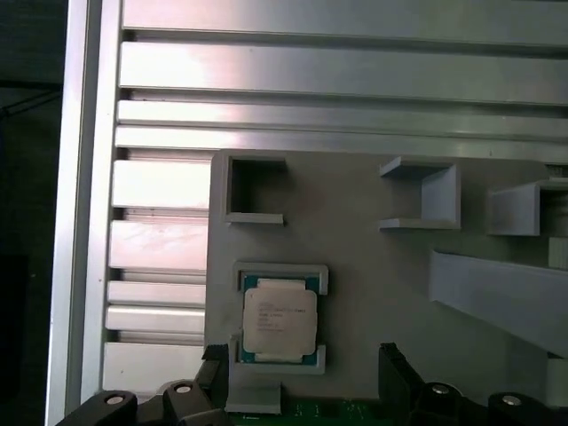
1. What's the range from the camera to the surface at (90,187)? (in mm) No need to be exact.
233 mm
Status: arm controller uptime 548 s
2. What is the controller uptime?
548 s
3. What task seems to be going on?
Handling computer parts
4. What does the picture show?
A computer processor sits in a grey holder on a ridged metal surface, with black gripper fingers at the bottom edge.
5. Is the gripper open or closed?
Open
